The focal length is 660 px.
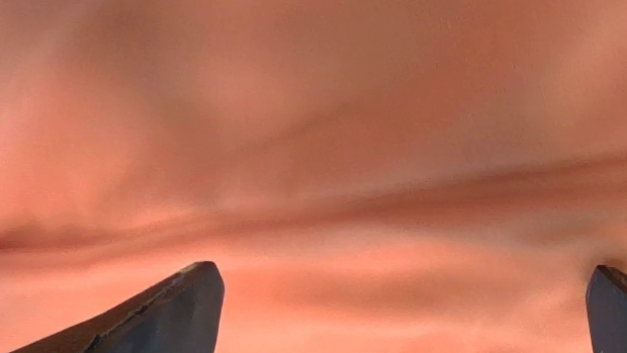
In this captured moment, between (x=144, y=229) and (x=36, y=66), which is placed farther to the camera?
(x=144, y=229)

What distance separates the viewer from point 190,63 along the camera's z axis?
153mm

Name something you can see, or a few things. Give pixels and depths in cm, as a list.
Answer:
- orange cloth [405, 58]: 13.1 cm

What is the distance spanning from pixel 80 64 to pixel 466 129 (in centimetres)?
9.4

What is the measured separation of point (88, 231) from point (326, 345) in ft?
0.267

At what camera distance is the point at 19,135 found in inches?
7.56

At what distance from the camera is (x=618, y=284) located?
0.400 feet

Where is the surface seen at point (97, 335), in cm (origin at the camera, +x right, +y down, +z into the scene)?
(-3.2, 2.4, 10.3)

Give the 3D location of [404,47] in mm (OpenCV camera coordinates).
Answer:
(18, -25, 129)

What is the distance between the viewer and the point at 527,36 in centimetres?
11.6

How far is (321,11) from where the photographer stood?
0.428ft

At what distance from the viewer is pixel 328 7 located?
0.425 ft

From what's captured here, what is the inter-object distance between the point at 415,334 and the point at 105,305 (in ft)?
0.356

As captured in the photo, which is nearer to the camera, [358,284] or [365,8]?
[365,8]

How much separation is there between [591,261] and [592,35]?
55mm

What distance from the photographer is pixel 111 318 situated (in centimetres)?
11.3

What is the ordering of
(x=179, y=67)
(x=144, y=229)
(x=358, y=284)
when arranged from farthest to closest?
(x=144, y=229)
(x=358, y=284)
(x=179, y=67)

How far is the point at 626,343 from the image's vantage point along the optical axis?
4.55 inches
